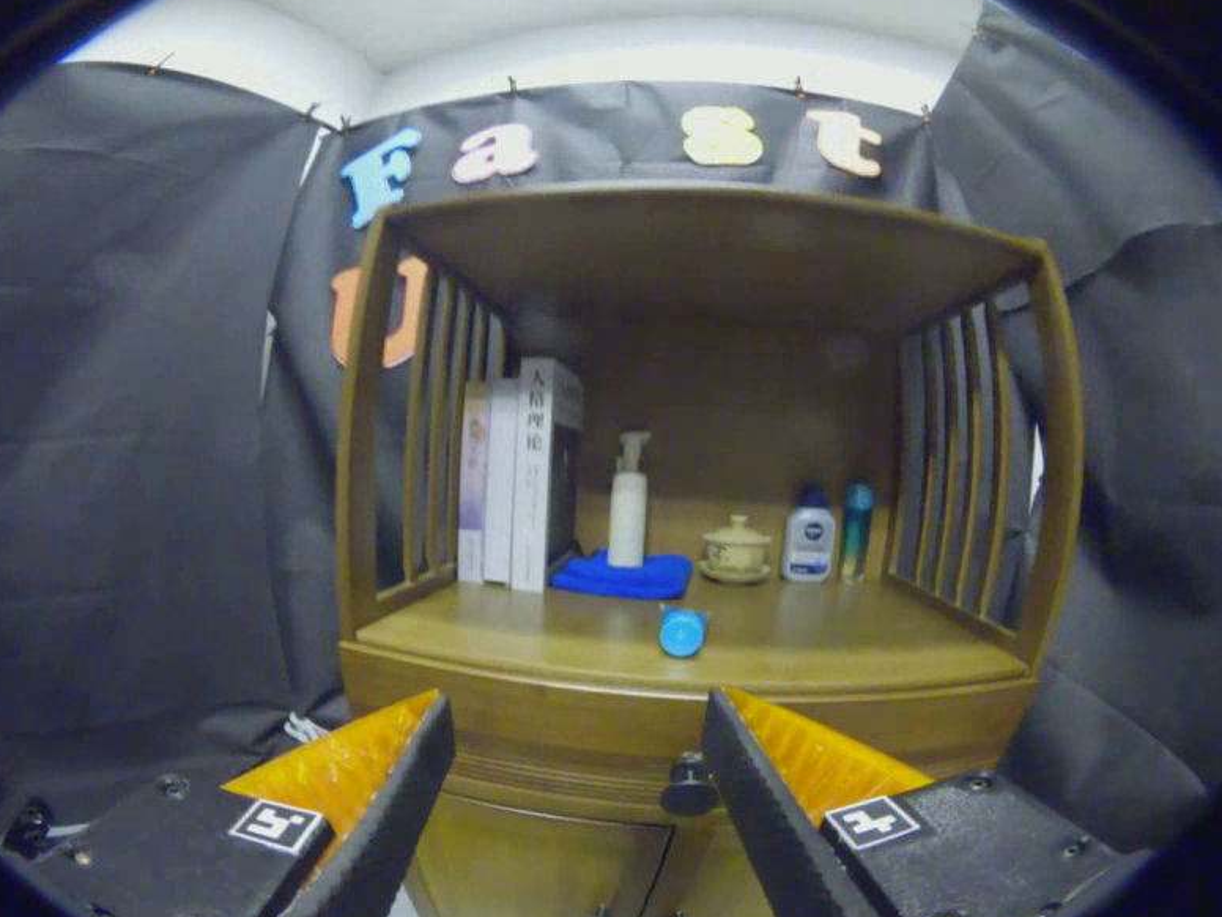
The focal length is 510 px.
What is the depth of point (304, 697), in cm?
108.4
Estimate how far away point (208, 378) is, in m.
0.846
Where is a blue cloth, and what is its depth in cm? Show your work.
Location: (586, 575)
Edges: (558, 570), (689, 578)
Apparent size = sqrt((689 - 558)^2 + (578 - 570)^2) = 131 px
Actual size ≈ 14.1 cm
Distance = focal length * actual size / apparent size = 510 * 14.1 / 131 = 54.9 cm
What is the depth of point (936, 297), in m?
0.379
